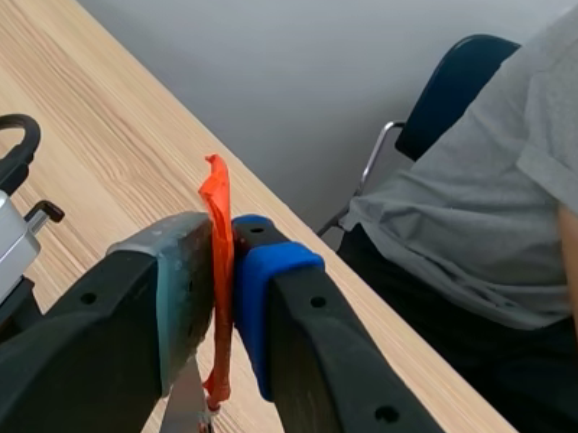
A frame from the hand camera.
Question: Which is closer to the camera if you compare the spot at column 432, row 205 and the spot at column 269, row 360?
Answer: the spot at column 269, row 360

Question: For this image, determine the depth of the spot at column 265, row 137. Answer in centimeters.
Answer: 106.1 cm

Question: How far does the camera sit from the spot at column 240, row 72? Answer in centimeters.
Answer: 96.0 cm

Question: Give me the range from the camera to the spot at column 554, row 311. Answer in centimeters.
Answer: 76.1 cm

Question: Checking: how far is the spot at column 493, row 260 from my camera right now? Answer in centimeters.
Answer: 71.5 cm

Question: What is the Euclidean distance between the spot at column 432, row 205 and the spot at column 554, row 311? Answer in centimeters.
Answer: 21.5 cm

Question: Give the depth of the spot at column 330, row 204 relative to the camera. Answer in centimeters.
Answer: 119.5 cm

